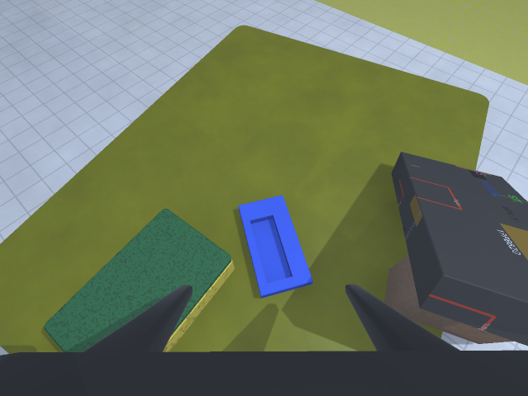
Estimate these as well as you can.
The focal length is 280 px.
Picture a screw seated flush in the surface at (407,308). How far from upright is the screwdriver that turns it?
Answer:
90 deg
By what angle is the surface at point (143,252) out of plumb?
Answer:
90 deg
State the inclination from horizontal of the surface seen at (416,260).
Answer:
90 deg
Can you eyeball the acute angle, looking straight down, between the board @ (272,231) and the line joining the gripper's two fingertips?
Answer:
75 deg
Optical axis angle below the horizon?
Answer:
59 deg
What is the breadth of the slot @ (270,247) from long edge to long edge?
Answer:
0.02 meters
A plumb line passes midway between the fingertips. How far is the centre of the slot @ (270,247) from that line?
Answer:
0.04 meters
